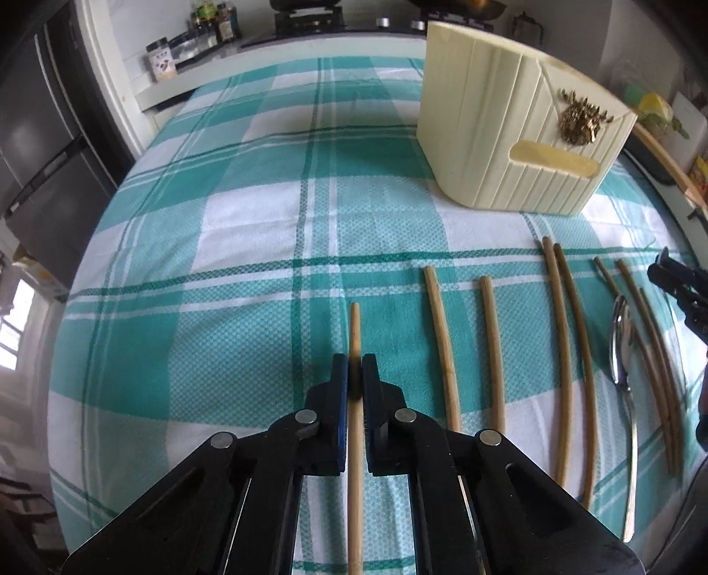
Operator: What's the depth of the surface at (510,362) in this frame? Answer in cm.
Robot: about 13.4 cm
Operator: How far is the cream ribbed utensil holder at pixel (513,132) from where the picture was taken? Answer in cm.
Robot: about 12.5 cm
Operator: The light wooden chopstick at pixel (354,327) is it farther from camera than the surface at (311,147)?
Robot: no
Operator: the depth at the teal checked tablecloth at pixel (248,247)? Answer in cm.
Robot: about 17.5 cm
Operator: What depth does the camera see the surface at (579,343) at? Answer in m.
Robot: about 0.133 m
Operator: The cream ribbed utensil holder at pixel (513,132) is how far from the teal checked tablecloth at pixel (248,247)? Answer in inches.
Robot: about 7.5 in
